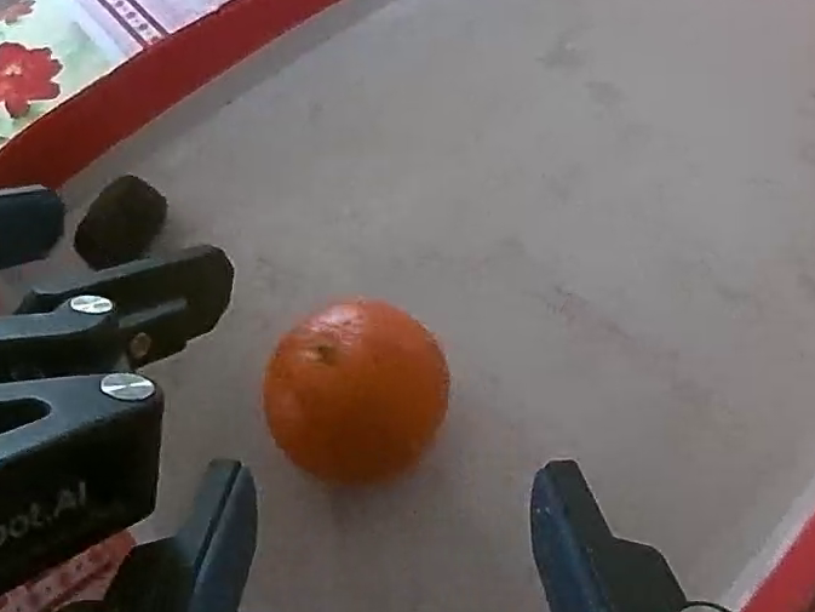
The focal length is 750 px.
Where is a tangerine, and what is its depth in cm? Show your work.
Pixel: (360, 378)
Edges: (263, 392), (448, 392)
Apparent size = 448 - 263 = 185 px
Real size ~ 3.5 cm
Distance = focal length * real size / apparent size = 750 * 3.5 / 185 = 14.2 cm
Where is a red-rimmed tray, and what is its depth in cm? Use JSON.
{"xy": [695, 171], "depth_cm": 19.1}
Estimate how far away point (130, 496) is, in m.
0.085
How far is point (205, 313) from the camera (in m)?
0.150
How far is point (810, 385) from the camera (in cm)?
15.5
